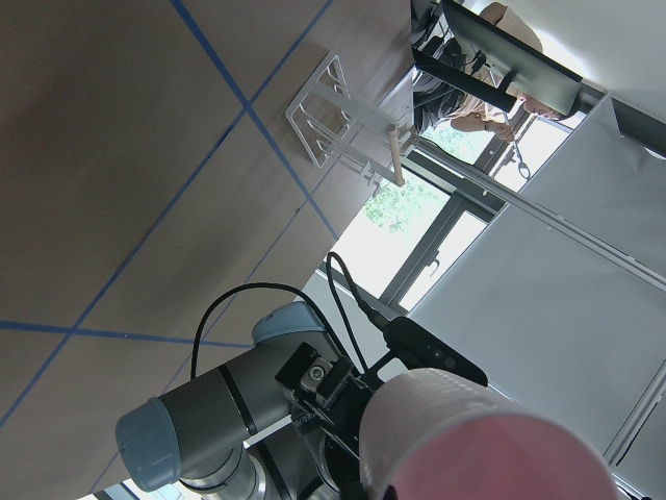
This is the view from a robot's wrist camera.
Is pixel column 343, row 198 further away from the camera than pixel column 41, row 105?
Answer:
yep
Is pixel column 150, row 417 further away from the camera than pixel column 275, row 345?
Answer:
nope
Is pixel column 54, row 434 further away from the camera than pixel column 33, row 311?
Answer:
yep
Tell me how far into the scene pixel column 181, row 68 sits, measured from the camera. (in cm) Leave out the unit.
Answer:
54.9
